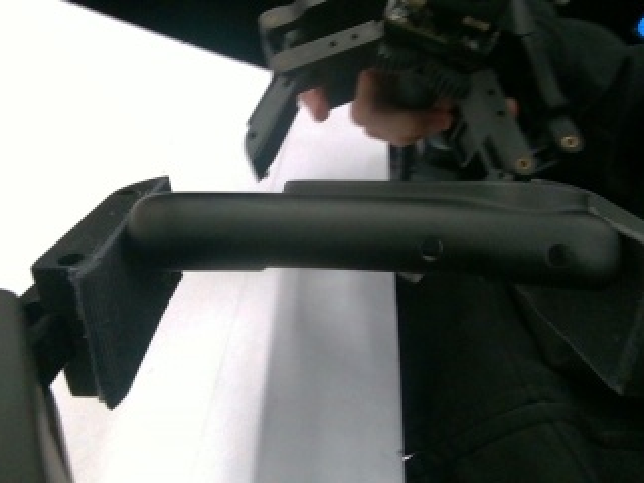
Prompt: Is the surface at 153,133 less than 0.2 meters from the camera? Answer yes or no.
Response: no

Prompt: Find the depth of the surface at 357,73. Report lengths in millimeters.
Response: Roughly 194 millimeters.

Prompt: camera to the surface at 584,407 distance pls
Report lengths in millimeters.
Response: About 245 millimeters.

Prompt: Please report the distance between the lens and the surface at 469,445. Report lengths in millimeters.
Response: It's 244 millimeters away.

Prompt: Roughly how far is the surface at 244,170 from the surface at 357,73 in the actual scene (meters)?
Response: I'd say 0.197 meters.

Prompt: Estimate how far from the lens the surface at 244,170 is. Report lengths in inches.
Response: That's 14.7 inches.

